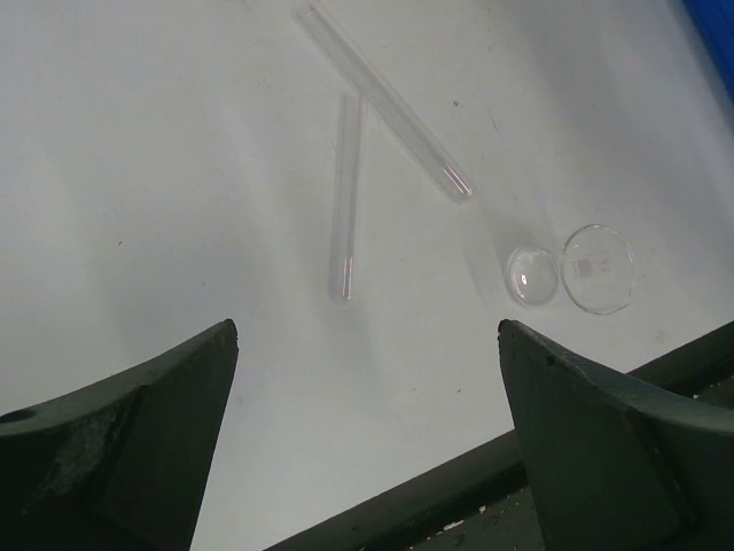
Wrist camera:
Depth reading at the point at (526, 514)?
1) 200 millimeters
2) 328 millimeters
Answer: 2)
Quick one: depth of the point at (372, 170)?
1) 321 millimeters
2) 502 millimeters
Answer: 1)
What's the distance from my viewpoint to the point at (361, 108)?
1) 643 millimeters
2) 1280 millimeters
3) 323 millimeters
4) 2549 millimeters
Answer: 3)
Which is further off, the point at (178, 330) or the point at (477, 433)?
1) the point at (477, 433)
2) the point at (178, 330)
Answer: 1)
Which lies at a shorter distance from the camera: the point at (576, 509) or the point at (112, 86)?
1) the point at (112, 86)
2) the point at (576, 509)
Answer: 2)
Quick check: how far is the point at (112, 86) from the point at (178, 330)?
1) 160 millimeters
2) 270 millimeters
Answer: 1)
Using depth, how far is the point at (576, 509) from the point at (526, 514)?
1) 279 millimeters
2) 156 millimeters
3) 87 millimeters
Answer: 1)
